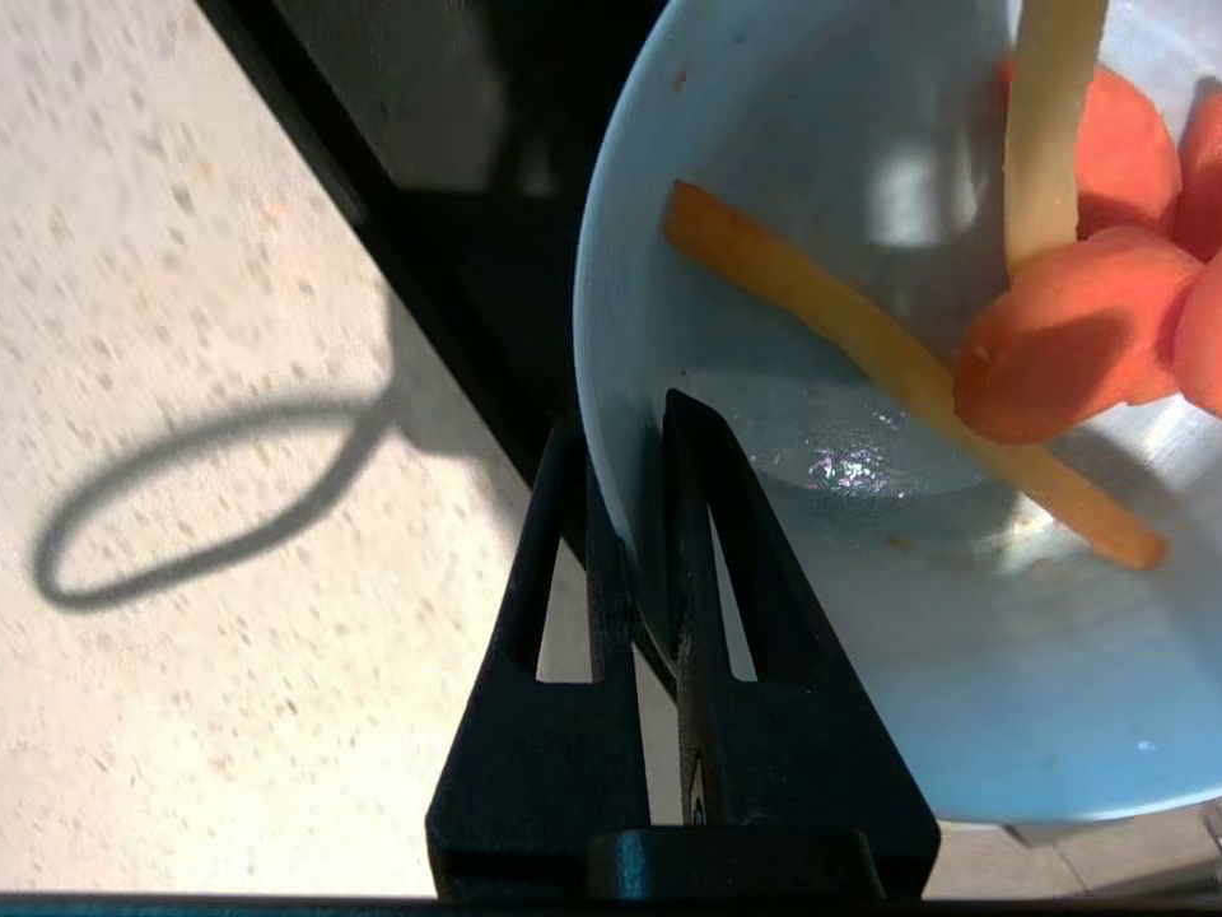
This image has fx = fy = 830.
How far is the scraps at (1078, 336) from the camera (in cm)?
12.8
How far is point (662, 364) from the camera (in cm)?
13.8
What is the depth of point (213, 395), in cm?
16.7
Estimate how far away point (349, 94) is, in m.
0.138
